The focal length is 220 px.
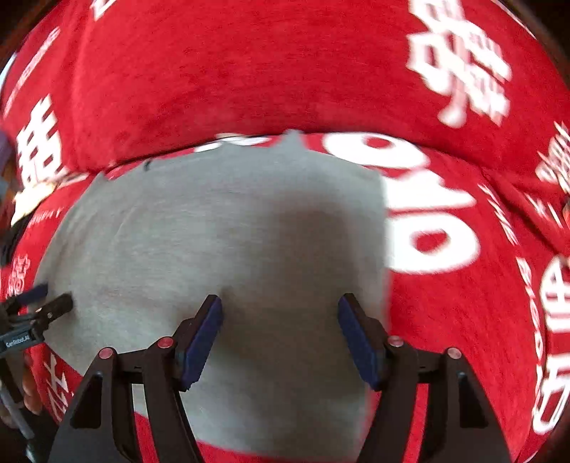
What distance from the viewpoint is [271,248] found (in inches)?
6.20

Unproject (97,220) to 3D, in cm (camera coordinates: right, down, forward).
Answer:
(-24.5, -2.7, 21.7)

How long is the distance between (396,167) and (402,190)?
36 mm

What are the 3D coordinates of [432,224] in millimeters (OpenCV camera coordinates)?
(144, -16, 172)

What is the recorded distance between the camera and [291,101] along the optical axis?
0.681 feet

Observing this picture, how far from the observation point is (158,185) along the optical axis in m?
0.240

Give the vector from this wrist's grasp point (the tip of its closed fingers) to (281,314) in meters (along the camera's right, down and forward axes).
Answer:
(0.000, 0.009, 0.002)

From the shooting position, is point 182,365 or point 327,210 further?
point 327,210

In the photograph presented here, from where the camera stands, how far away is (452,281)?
13.8 cm

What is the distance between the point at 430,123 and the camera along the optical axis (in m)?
0.192

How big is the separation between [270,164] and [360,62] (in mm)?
150

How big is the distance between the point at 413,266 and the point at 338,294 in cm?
7.2

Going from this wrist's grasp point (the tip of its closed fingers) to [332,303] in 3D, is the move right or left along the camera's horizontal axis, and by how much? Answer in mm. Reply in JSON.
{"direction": "right", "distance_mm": 31}

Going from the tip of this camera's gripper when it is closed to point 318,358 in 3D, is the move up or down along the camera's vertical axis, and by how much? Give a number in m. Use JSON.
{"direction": "down", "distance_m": 0.033}

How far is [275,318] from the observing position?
130 mm

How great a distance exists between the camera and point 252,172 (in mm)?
216

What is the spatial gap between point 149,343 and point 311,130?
0.898 ft

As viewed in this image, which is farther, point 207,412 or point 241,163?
point 241,163

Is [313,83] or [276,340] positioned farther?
[313,83]

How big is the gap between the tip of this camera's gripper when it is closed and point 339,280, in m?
0.041

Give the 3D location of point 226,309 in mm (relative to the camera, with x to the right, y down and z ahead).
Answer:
(-36, 45, 136)

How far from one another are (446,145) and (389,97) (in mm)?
112

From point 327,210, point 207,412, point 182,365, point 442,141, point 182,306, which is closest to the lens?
point 182,365

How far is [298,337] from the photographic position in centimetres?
12.2

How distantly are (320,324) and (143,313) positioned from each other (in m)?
0.132

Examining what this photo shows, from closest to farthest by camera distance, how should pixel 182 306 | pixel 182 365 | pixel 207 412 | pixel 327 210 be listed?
1. pixel 182 365
2. pixel 207 412
3. pixel 182 306
4. pixel 327 210

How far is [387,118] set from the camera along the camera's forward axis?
205 mm
